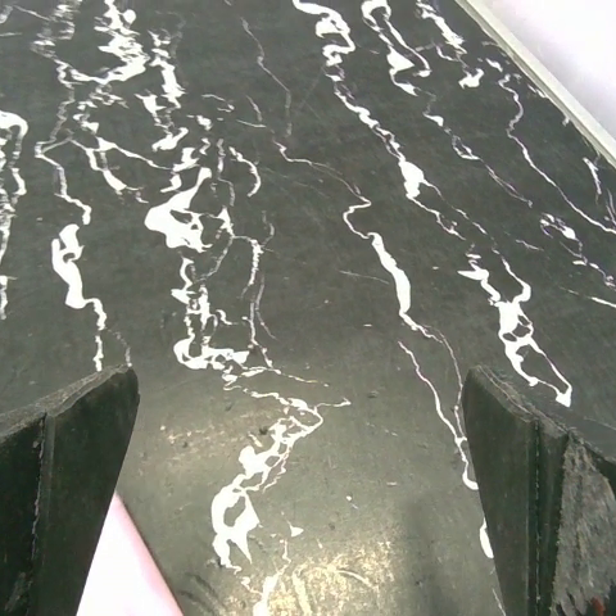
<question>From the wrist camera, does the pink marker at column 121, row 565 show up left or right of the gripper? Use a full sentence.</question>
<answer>The pink marker at column 121, row 565 is positioned to the gripper's left.</answer>
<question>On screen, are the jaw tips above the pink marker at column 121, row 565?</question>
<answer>Yes.</answer>
